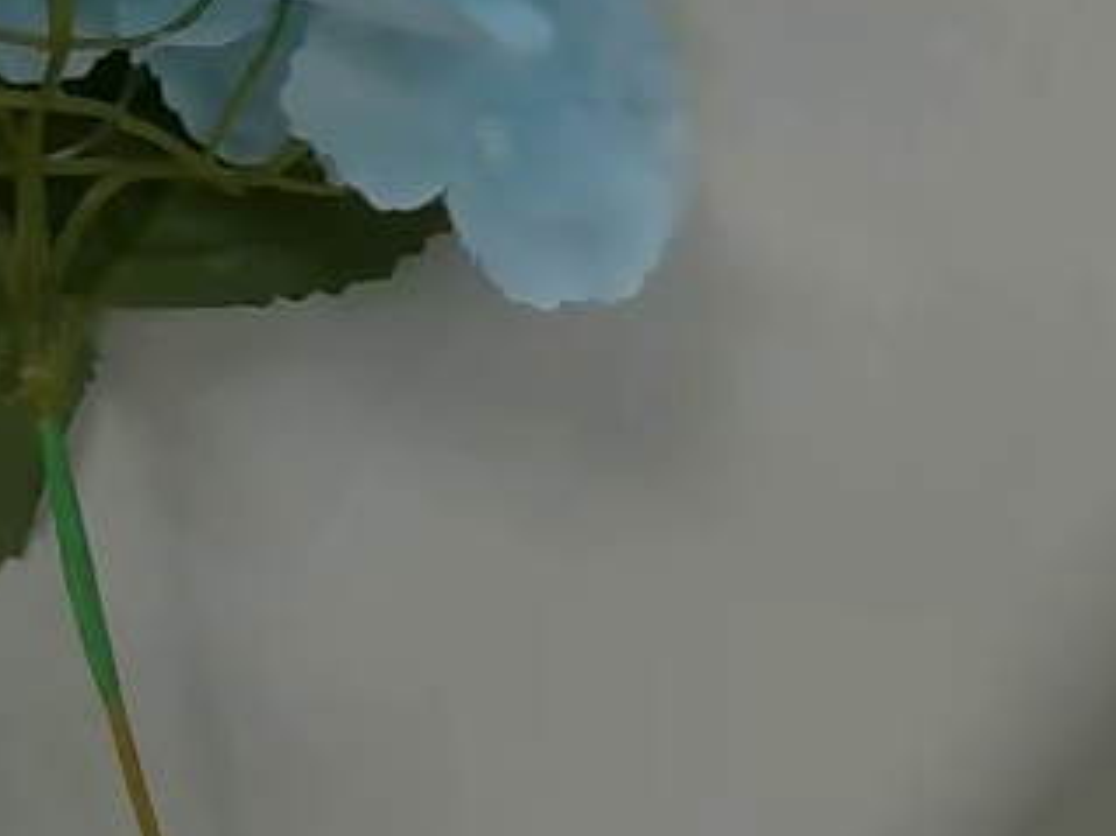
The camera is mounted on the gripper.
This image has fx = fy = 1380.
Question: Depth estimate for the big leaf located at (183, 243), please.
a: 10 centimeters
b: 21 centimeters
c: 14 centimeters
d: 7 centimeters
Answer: b

